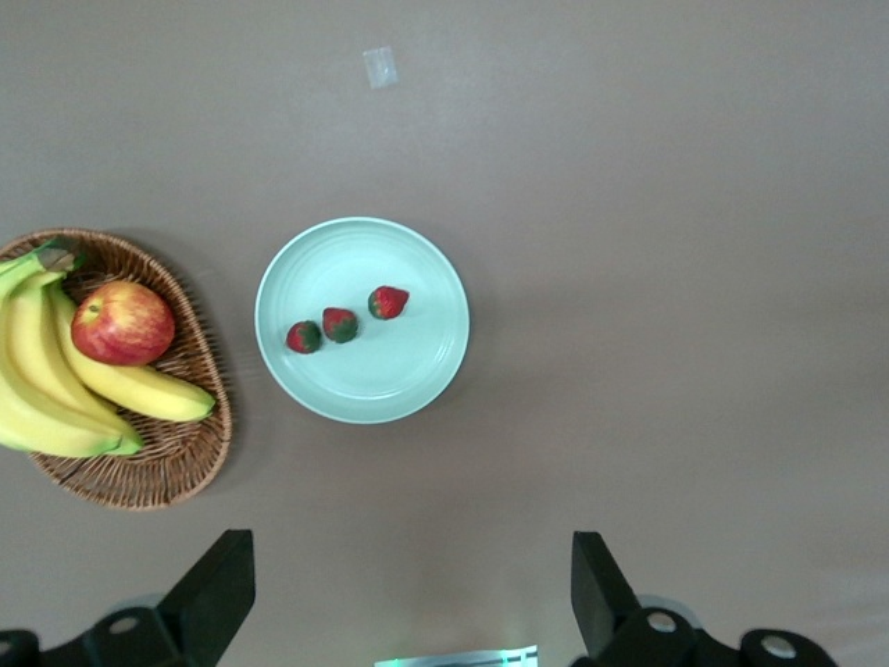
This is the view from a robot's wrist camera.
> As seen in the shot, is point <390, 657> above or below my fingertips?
Below.
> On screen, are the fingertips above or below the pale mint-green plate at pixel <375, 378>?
Below.
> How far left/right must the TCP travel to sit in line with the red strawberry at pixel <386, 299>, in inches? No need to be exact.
2 inches left.
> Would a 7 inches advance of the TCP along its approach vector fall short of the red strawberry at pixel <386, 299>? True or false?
True.
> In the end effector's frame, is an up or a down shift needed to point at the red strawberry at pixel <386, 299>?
Up.
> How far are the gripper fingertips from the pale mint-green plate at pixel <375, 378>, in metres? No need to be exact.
Around 0.37 metres.
